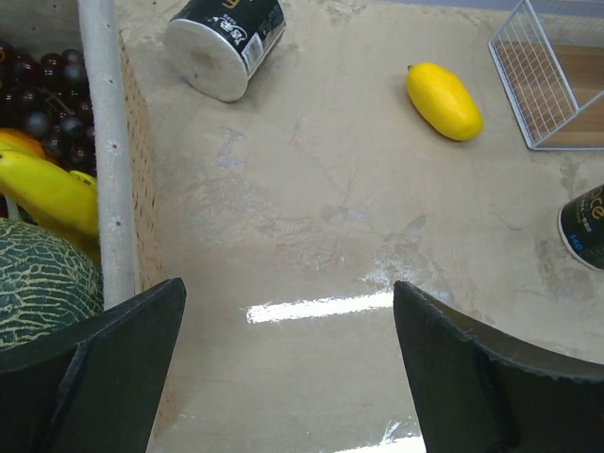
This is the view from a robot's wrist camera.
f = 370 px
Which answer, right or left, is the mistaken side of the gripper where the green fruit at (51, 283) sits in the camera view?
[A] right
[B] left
A
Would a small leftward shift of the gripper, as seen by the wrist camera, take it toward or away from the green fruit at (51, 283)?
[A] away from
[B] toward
B
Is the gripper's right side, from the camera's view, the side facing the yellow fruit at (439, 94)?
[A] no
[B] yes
B
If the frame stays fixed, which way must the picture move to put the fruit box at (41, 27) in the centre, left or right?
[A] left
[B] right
B
